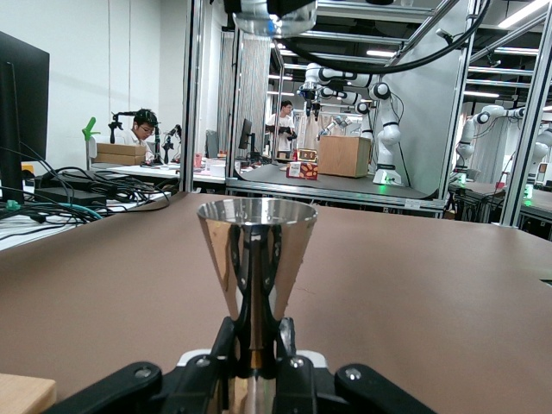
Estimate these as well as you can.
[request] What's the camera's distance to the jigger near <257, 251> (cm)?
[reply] 10.6
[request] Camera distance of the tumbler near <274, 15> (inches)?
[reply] 13.0
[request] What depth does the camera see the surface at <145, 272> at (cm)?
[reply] 50.1
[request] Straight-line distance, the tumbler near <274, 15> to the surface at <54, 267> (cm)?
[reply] 45.4
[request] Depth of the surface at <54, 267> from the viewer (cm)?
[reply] 48.5
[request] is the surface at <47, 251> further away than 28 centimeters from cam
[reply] Yes
